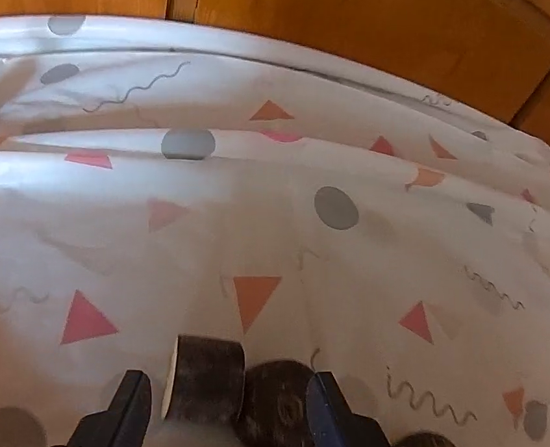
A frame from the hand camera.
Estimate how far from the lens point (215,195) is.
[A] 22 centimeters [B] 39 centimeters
[A] 22 centimeters
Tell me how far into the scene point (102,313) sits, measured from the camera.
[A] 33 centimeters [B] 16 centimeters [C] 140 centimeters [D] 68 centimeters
[B] 16 centimeters
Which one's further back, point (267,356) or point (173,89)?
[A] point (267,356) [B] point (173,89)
[B] point (173,89)
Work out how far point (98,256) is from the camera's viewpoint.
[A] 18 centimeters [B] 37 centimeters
[A] 18 centimeters
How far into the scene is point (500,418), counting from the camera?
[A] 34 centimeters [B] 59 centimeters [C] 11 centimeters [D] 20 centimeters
[D] 20 centimeters
